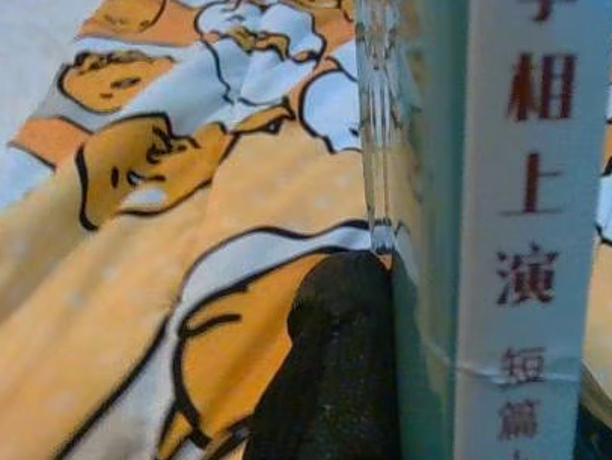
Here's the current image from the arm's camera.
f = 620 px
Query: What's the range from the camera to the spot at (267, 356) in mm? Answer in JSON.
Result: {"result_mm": 288}
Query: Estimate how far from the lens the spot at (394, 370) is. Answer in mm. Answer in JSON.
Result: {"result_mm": 68}
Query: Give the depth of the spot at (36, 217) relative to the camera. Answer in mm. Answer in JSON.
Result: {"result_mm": 363}
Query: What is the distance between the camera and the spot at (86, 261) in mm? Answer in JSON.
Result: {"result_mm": 359}
